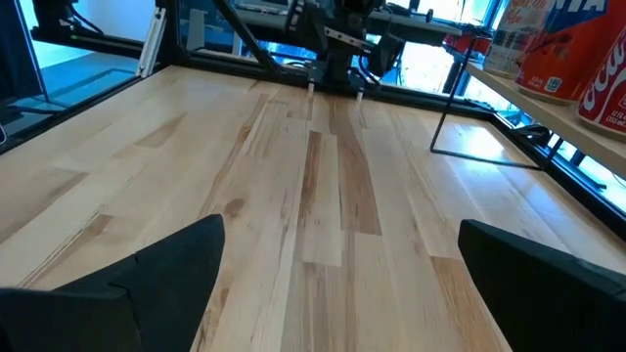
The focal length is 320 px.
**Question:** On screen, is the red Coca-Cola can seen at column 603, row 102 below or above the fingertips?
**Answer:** above

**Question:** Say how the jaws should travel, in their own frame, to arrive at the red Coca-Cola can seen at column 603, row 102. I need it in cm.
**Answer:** 20.4 cm to the right, 2.5 cm up, 14.7 cm forward

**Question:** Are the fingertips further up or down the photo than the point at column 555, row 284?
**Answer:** up

